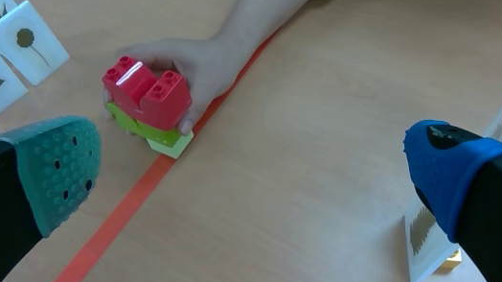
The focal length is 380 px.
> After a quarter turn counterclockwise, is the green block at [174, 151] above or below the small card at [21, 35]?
above
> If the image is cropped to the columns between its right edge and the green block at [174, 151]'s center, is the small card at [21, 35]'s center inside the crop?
no
